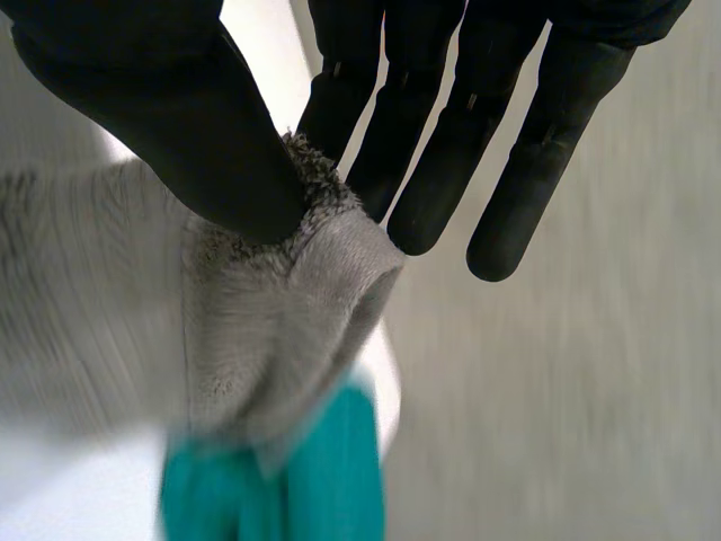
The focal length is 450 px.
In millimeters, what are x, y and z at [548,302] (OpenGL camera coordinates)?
(249, -47, -576)

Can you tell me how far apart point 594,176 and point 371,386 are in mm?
378

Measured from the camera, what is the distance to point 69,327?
0.715 feet

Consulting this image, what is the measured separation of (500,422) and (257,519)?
0.464 meters

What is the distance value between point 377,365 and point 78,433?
0.434m

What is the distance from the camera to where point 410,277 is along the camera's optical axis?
63.3 centimetres

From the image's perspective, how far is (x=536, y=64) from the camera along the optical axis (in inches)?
21.12

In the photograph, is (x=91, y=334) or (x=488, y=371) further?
(x=488, y=371)

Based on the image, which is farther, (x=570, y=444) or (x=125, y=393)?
(x=570, y=444)

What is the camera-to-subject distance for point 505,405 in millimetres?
614

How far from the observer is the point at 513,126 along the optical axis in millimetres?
558

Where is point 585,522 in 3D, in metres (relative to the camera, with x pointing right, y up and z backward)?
(0.312, -0.349, -0.600)

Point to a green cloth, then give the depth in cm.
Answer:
(282, 484), 24.6 cm

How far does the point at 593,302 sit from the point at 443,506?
0.375 m

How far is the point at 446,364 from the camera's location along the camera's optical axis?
2.079ft

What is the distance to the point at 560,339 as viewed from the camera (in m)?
0.578

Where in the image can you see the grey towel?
(270, 293)

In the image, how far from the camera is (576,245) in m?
0.555

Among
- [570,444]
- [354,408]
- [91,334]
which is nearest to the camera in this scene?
[91,334]
